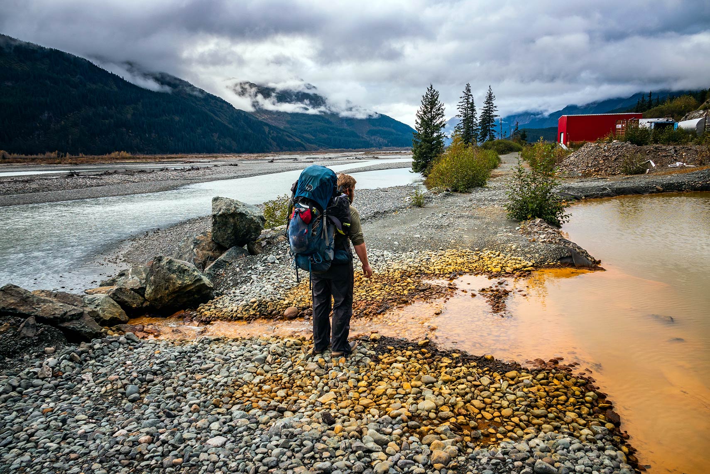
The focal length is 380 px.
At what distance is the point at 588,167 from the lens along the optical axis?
3141 centimetres

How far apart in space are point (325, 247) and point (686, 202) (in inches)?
882

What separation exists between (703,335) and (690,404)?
2.54m

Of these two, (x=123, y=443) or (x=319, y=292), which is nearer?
(x=123, y=443)

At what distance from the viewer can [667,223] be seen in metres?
15.1

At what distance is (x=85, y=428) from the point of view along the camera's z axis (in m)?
4.32

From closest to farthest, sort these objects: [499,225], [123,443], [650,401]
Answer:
[123,443] < [650,401] < [499,225]

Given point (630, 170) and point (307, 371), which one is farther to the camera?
point (630, 170)

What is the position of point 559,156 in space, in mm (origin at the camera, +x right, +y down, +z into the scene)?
(20343, -8050, 37938)

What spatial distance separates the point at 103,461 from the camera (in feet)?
12.5

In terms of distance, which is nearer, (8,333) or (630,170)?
(8,333)

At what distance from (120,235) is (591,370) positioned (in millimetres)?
20232

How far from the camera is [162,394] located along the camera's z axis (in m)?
5.03

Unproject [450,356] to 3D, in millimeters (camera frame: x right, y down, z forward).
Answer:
(1475, 1848, 5891)

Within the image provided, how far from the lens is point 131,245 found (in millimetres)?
16938

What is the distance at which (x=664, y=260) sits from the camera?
426 inches

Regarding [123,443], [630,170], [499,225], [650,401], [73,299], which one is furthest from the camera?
[630,170]

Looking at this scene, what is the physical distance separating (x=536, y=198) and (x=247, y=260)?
10.4m

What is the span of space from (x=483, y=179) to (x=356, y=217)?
24.1 m

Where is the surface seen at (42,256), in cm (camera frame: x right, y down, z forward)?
(-1253, 79, 1524)

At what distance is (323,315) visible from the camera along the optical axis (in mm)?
5863

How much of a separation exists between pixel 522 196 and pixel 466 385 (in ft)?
35.8

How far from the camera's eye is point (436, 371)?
5.45m
